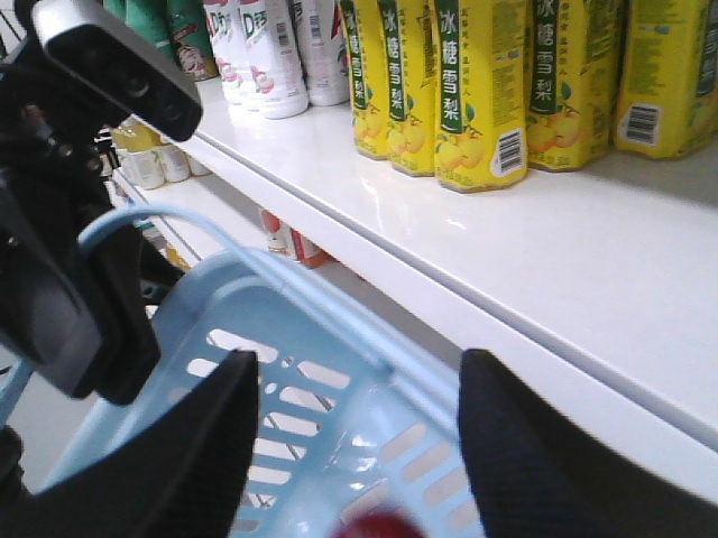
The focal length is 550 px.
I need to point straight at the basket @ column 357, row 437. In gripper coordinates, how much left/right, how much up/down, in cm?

right 0.1; down 18.0

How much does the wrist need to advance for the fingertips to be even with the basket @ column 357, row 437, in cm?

20.3

